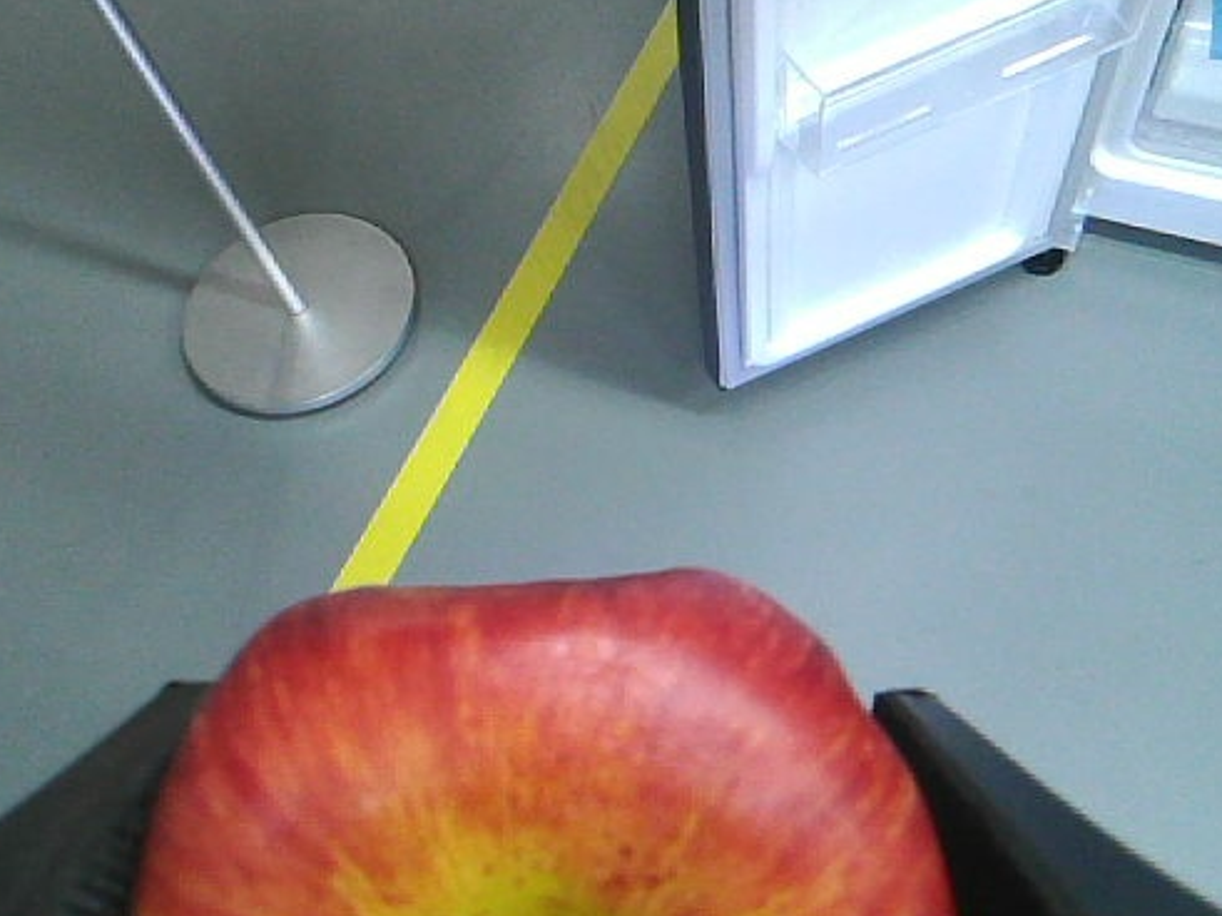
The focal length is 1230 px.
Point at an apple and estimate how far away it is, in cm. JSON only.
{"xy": [543, 842], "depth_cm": 9.2}
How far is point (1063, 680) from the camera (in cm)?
110.9
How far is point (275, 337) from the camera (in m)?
1.420
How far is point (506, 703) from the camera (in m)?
0.094
